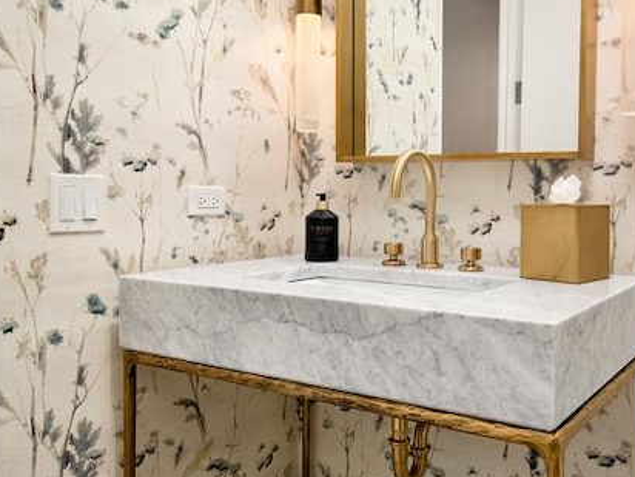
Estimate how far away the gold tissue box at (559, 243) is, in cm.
133.6
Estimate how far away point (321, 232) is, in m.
1.711
